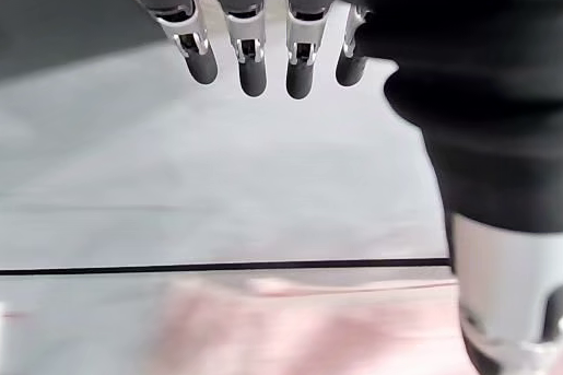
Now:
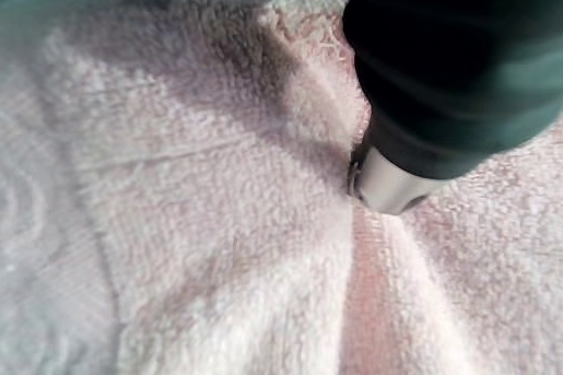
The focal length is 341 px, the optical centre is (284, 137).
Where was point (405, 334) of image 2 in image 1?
out of view
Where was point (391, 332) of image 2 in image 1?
out of view
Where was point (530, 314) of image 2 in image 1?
out of view
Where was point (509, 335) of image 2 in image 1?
out of view
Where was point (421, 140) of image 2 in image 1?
on the gripper
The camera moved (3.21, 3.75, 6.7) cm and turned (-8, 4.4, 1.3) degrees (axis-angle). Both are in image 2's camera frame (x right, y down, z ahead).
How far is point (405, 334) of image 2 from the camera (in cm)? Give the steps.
In image 1: out of view, so can't triangulate
Depth by eye ~ 9.0 cm
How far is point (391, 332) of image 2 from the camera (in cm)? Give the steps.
In image 1: out of view, so can't triangulate
Depth by eye ~ 9.0 cm
